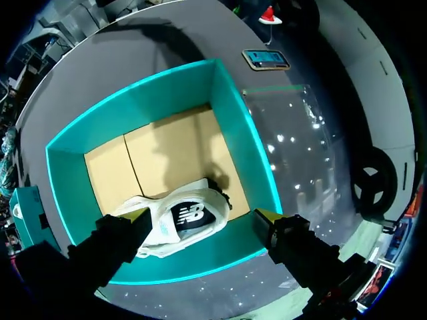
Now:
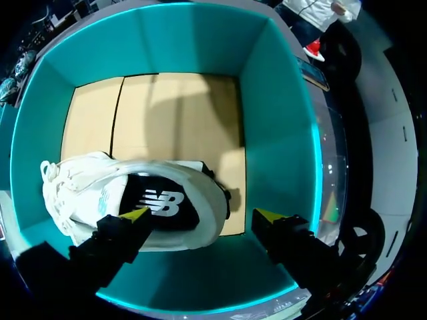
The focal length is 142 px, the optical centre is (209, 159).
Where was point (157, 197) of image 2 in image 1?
[188, 210]
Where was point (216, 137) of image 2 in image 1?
[209, 155]
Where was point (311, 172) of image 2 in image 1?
[266, 175]
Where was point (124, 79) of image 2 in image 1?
[124, 136]
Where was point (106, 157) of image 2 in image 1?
[142, 197]
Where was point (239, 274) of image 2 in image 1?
[250, 237]
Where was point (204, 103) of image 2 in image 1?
[192, 134]
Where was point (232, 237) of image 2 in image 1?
[241, 217]
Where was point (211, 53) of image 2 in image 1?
[182, 97]
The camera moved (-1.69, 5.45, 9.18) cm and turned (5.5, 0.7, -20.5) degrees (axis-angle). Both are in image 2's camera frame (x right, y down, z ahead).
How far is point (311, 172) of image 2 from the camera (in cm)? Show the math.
Match in image 1: (266, 175)
Lens distortion: too large to triangulate
Estimated depth ≈ 8.5 cm
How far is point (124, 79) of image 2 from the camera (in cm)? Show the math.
Match in image 1: (124, 136)
Lens distortion: too large to triangulate
Estimated depth ≈ 19.6 cm
